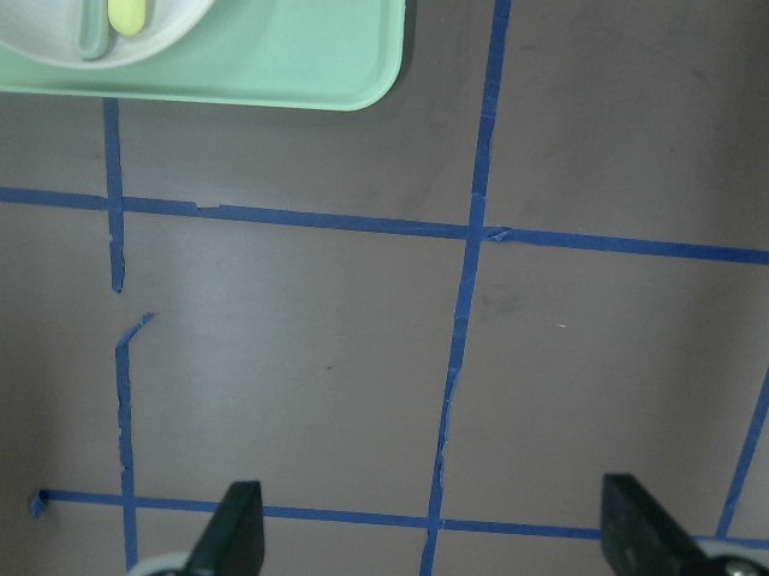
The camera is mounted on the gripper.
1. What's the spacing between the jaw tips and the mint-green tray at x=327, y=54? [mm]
282 mm
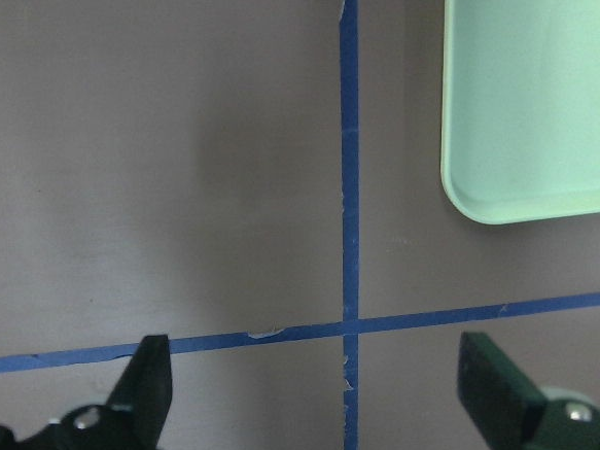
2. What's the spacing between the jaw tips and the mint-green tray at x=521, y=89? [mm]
197 mm
